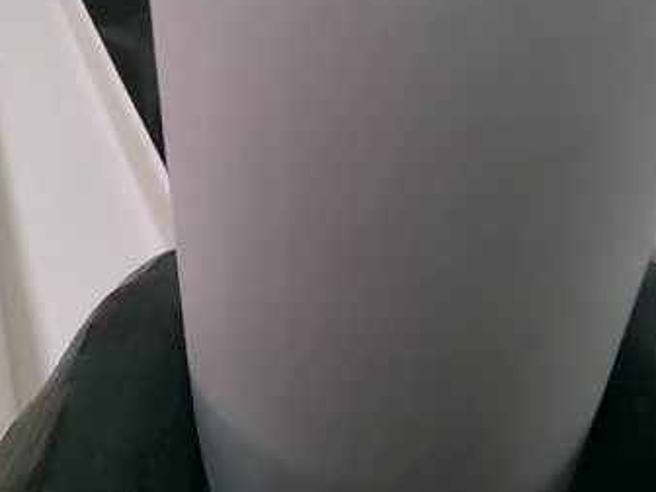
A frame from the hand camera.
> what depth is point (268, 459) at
Approximately 63 millimeters.
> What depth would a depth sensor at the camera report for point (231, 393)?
Approximately 62 millimeters.
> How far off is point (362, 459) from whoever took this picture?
Approximately 59 millimeters.
